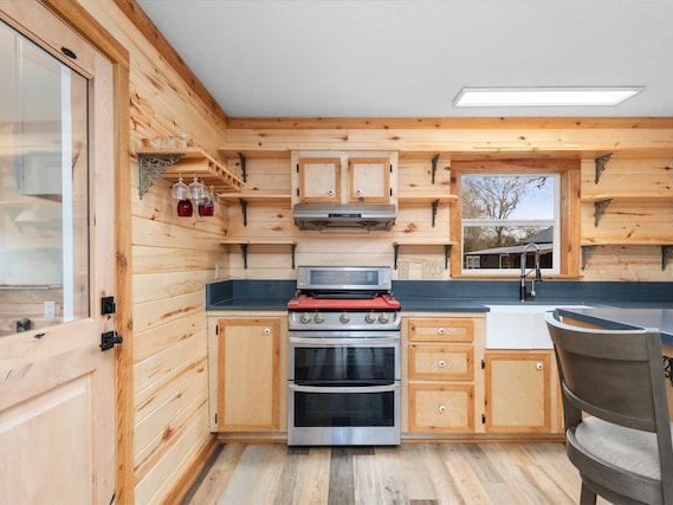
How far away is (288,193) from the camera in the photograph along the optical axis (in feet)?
10.3

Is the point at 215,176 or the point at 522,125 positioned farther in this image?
the point at 522,125

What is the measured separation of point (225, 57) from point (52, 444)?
6.47 feet

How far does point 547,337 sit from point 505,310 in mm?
349

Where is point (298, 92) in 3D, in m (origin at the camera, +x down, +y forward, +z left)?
(-1.11, 2.62, 0.26)

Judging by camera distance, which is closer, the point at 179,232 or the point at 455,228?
the point at 179,232

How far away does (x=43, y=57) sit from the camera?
1.25 m

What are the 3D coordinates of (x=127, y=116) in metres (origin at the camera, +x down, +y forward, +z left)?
(-0.58, 1.64, 0.89)

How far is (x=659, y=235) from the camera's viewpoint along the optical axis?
3.05 meters

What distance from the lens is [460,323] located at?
2.59 metres

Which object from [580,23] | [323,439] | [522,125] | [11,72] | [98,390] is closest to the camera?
[11,72]

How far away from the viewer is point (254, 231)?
319 cm

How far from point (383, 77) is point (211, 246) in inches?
64.3

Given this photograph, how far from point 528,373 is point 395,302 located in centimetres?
103

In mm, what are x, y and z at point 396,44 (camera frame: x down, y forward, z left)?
(-1105, 1995, -321)

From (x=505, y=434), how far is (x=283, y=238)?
2209 millimetres

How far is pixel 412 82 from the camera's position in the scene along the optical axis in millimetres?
2427

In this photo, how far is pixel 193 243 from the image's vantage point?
2.37 meters

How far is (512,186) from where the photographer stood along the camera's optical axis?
327 cm

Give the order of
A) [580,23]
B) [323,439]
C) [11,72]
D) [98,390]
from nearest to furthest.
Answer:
[11,72], [98,390], [580,23], [323,439]

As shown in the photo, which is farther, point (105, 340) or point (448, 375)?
point (448, 375)

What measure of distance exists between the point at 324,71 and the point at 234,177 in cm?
85

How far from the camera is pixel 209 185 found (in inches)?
93.5
